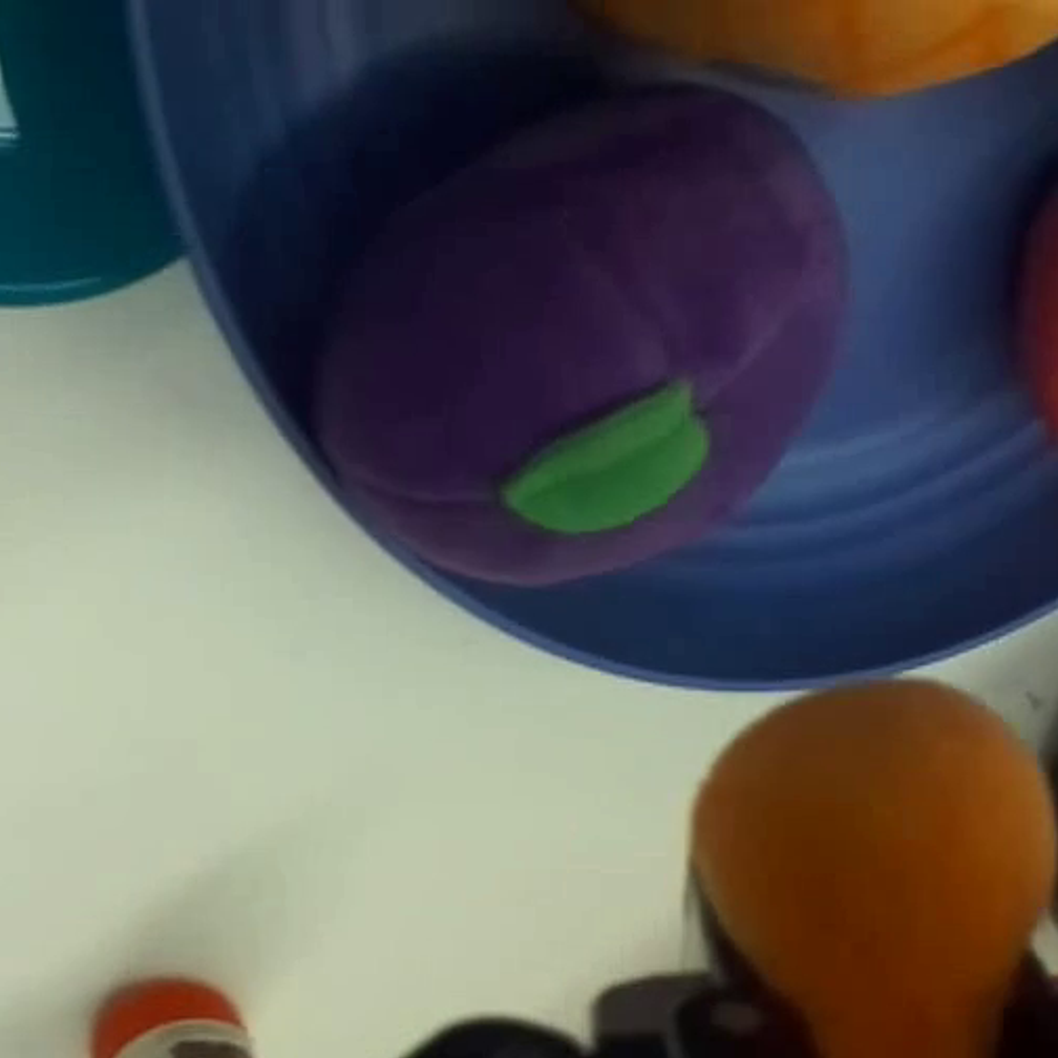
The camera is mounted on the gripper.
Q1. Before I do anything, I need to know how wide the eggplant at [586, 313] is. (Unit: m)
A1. Just about 0.082 metres.

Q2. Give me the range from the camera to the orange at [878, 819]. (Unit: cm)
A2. Approximately 14.0 centimetres.

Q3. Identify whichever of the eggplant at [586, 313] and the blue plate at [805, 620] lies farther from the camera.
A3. The blue plate is more distant.

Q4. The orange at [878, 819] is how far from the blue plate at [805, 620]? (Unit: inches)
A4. Around 7.0 inches.

